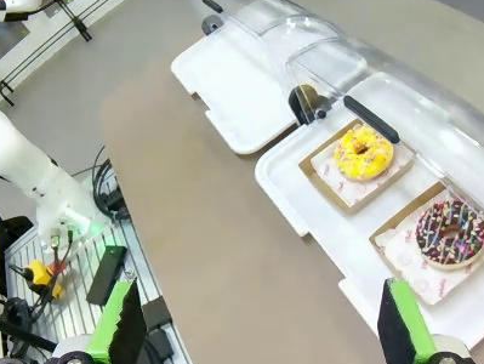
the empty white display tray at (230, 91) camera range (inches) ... 36.3
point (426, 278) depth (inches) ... 20.5
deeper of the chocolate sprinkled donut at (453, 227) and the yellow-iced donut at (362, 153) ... yellow-iced donut
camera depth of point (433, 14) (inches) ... 81.7
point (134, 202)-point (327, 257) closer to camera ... point (327, 257)
